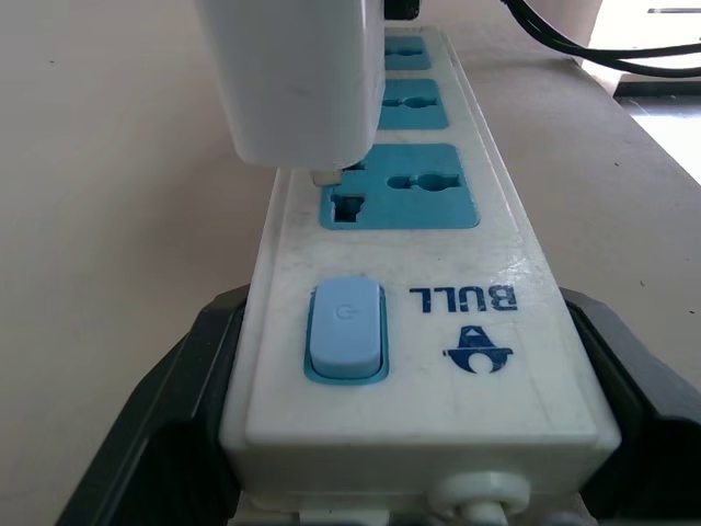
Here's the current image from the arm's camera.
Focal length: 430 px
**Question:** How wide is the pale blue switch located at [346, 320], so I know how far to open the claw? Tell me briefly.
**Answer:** Just about 11 mm.

